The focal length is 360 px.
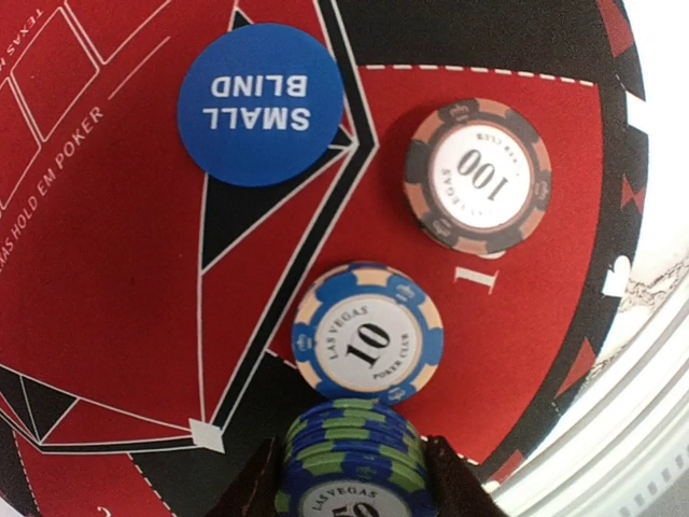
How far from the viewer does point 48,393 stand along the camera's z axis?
0.12m

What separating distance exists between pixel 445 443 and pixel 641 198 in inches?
4.06

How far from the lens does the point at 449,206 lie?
0.282 ft

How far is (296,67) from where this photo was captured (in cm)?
8.9

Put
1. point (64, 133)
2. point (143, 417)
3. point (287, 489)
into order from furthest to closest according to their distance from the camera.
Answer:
point (143, 417), point (64, 133), point (287, 489)

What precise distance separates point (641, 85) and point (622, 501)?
199 mm

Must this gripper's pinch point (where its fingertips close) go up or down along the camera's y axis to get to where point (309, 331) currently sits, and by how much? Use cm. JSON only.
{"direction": "up", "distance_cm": 3.6}

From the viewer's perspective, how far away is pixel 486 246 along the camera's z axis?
8.7 centimetres

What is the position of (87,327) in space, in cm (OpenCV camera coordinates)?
(-9.7, 2.3, 10.9)

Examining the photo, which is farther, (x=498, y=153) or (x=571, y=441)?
(x=571, y=441)

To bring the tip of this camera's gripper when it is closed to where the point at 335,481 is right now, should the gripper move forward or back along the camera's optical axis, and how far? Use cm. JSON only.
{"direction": "back", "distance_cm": 2.1}

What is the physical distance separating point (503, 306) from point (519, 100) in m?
0.06

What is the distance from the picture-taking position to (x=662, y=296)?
10.6 centimetres

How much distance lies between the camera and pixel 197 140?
93mm

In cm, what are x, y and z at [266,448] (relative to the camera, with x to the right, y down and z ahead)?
(-2.2, 4.7, 8.4)

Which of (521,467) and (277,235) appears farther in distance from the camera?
(521,467)

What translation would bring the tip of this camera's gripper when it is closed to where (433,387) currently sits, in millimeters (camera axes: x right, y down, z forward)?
(25, -15, 17)

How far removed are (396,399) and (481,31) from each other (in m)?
0.11

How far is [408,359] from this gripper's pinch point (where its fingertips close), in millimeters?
32

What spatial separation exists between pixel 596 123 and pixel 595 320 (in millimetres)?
66

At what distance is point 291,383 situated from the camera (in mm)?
110

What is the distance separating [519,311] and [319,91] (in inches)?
3.45

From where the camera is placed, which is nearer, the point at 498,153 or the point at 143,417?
the point at 498,153

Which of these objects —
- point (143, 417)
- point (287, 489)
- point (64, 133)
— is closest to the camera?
point (287, 489)

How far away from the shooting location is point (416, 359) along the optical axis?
93mm

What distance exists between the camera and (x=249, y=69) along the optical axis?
89mm

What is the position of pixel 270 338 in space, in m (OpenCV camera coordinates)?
(-0.024, 0.022, 0.107)
